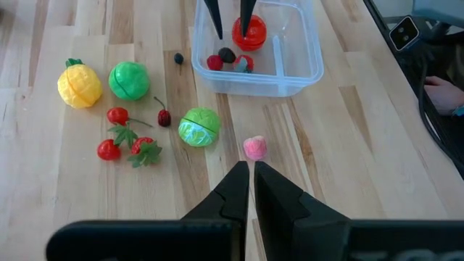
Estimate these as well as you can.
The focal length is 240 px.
How far does the strawberry at pixel (146, 151) sit from the gripper fingertips, in centimetres?
Answer:
Approximately 21cm.
In this wrist-cam shot, is the yellow fruit at pixel (80, 84) on the left or the right side of the fingers?
Answer:
Left.
What is the depth gap between the gripper fingertips and the round red fruit at pixel (109, 151), along the approach direction only, in centimetres?
Answer:
Approximately 16cm.
Should the end effector go left or right so it's aligned with the round red fruit at pixel (109, 151)?
Answer:
Left.
Where's the plain green ball at pixel (129, 79) relative to the claw, left or right?
Answer:
Left.
Is the plain green ball at pixel (129, 79) higher or lower than the gripper's aim point in the wrist camera, and by what distance, in centimetres?
Answer:
Up by 2cm.
